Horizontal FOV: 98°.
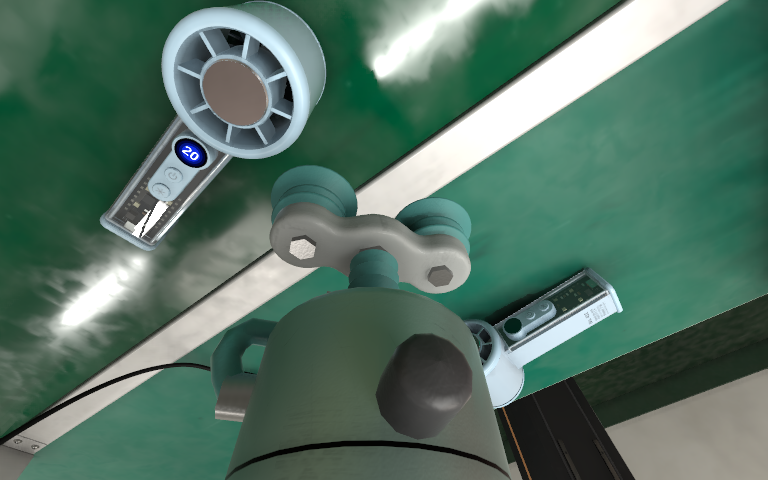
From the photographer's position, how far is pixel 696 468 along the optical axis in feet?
5.053

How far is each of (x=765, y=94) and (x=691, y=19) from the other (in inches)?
3.75

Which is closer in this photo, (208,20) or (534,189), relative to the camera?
(208,20)

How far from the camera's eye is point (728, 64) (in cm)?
21.9

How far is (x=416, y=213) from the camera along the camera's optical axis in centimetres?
12.9

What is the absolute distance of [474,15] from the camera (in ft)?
0.628

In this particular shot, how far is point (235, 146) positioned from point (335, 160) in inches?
3.20

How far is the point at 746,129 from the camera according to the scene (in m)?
0.245

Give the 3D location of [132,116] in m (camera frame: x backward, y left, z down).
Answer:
(-0.207, 0.155, -0.076)

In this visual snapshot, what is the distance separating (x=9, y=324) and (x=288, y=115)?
13.38 inches

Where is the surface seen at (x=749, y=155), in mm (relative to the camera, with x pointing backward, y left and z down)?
(-257, -281, -65)

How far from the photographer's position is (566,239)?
0.947 ft

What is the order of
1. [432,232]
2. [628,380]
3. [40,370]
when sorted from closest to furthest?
[432,232]
[40,370]
[628,380]

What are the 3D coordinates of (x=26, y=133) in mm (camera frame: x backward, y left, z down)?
(-208, 222, -66)

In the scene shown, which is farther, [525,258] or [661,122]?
[525,258]

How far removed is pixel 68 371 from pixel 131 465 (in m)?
0.204

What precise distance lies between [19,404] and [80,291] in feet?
0.655

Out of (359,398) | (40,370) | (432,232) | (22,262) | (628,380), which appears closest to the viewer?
(359,398)

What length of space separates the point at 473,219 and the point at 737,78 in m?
0.194

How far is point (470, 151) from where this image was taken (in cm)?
23.1

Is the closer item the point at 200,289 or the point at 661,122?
the point at 661,122

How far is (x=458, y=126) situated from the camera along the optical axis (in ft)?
0.724

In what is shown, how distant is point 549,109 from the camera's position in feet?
0.719
